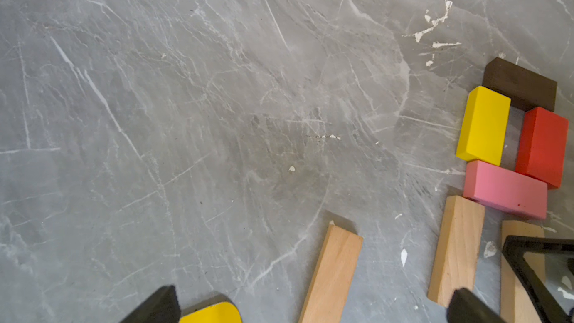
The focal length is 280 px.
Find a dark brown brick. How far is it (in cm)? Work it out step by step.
Position in the image: (521, 83)
Edge pixels: (512, 106), (527, 69)
Span in pixels = sqrt((527 - 512)**2 + (106 - 69)**2) = 40 px
Real span ~ 3.4 cm
Distance = focal length * real span / span in pixels = 280 * 3.4 / 40 = 23.8 cm
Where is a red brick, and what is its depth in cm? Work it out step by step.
Position in the image: (541, 146)
Edge pixels: (537, 180), (546, 110)
Span in pixels = sqrt((546 - 537)**2 + (180 - 110)**2) = 71 px
Real span ~ 6.0 cm
Distance = focal length * real span / span in pixels = 280 * 6.0 / 71 = 23.7 cm
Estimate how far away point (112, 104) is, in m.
0.220
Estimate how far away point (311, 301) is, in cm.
18.8
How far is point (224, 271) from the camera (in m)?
0.200
